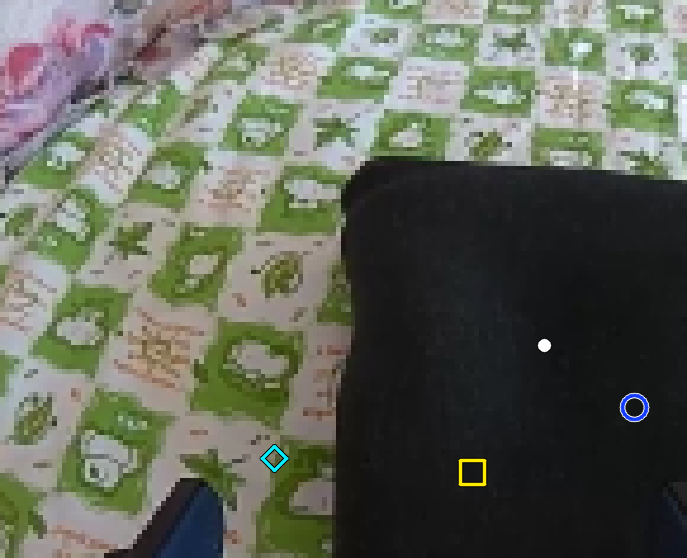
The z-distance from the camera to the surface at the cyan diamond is 22.1 cm.
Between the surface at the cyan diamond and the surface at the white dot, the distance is 10.7 cm.
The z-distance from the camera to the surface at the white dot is 16.8 cm.
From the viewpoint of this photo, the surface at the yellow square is 14.9 cm away.
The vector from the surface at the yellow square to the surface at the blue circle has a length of 4.7 cm.
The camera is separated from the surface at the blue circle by 15.1 cm.
